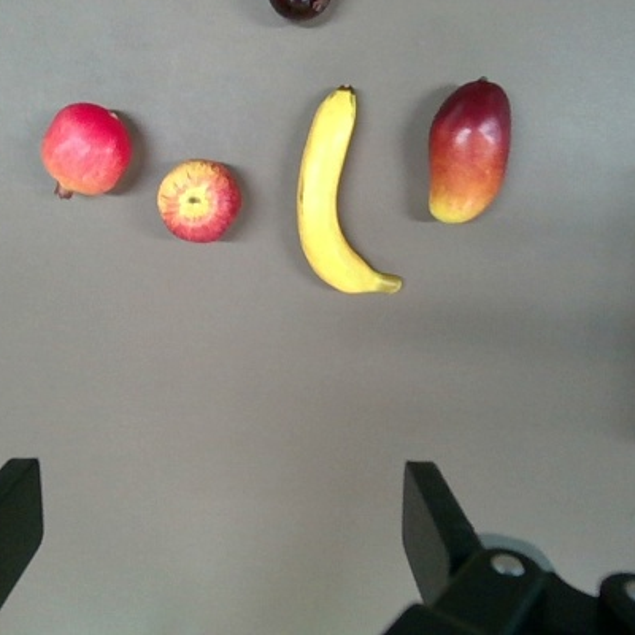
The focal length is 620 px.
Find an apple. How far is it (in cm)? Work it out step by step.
Location: (197, 194)
Endpoints: (157, 200), (242, 200)
Size in pixels = 242 - 157 = 85 px
True size: about 7.2 cm
Depth = focal length * true size / size in pixels = 620 * 7.2 / 85 = 52.5 cm
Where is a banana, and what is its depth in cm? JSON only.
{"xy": [327, 250], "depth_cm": 55.4}
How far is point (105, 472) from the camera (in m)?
0.646
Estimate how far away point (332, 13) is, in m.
0.551
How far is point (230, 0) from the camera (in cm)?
55.6
